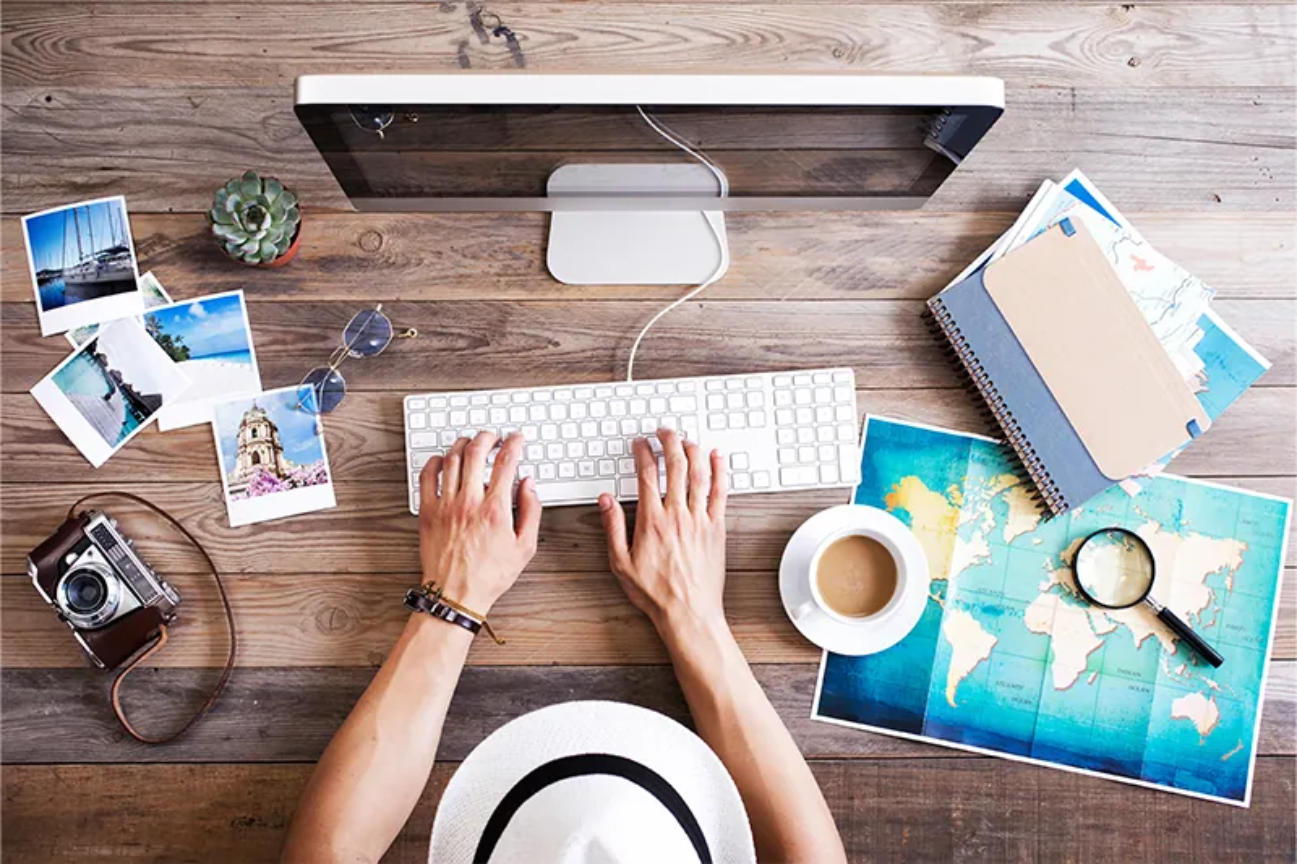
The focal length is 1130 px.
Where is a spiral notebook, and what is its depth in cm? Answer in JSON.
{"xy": [1067, 365], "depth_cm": 104.9}
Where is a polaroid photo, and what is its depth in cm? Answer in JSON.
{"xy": [111, 389], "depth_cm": 108.1}
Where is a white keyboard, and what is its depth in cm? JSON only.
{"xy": [623, 412], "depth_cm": 104.9}
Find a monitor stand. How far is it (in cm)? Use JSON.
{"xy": [634, 229], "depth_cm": 107.2}
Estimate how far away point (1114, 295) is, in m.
1.054
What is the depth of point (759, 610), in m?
1.076
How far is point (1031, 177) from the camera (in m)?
1.107
